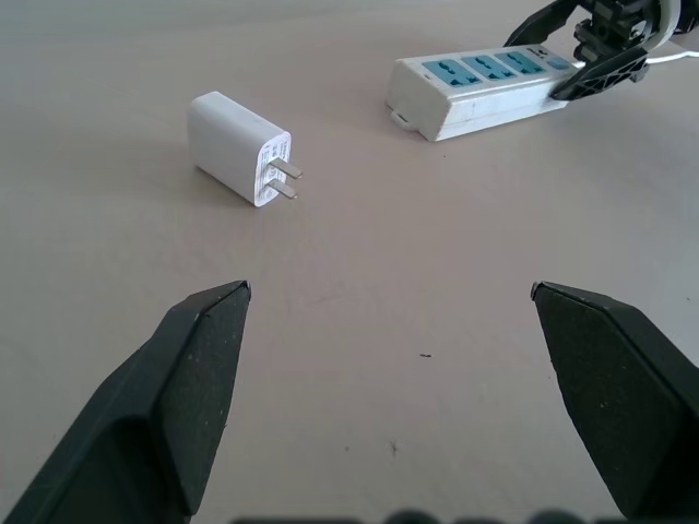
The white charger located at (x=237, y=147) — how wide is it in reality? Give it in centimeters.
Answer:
5.4 cm.
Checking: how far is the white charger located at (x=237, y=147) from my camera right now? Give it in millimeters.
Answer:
204 mm.
